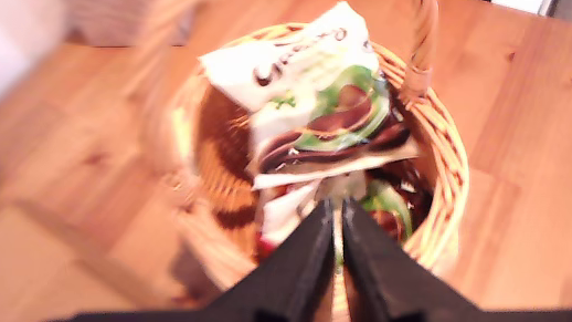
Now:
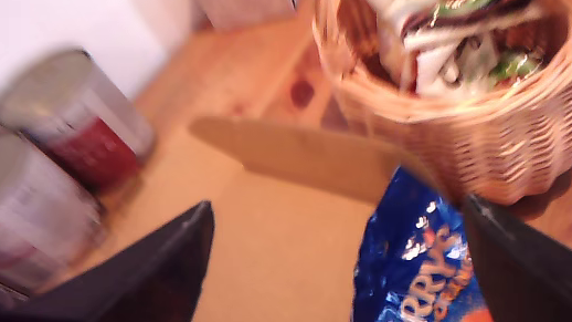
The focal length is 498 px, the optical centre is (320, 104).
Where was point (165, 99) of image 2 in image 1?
[13, 125]
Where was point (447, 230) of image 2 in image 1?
out of view
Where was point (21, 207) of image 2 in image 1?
out of view
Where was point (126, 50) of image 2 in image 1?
out of view
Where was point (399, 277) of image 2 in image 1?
out of view
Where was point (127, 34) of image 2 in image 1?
out of view
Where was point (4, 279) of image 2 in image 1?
out of view
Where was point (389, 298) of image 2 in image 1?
out of view
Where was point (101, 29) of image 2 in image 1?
out of view
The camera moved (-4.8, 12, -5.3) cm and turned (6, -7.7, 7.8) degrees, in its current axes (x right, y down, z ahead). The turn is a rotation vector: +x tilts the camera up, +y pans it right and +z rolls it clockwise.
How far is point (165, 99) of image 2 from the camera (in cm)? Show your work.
In image 1: (13, 125)
Lens distortion: small
Corrected for the turn = (13, 125) rotated by (-6, 7.7, -7.8) degrees = (104, 209)
Disparity in y = 209 - 99 = 110 px
Pixels from centre = 209 - 104 = 105 px
Depth = (focal length × move down - pixels from centre × move ahead) / disparity = (498 × 12 - 105 × (-5.3)) / 110 = (5976 - (-556.5)) / 110 = 6532.5 / 110 = 59.4 cm
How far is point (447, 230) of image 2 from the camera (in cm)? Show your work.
In image 1: out of view, so can't triangulate
Estimated depth ≈ 27.8 cm
